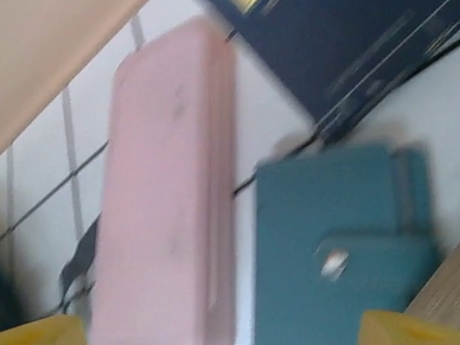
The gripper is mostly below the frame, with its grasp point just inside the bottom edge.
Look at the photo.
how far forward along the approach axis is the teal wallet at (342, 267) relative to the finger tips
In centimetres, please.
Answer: 9 centimetres.
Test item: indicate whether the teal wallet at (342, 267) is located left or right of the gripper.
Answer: Right.
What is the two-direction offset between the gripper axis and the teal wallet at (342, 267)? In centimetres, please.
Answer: 5 centimetres to the right, 5 centimetres down.
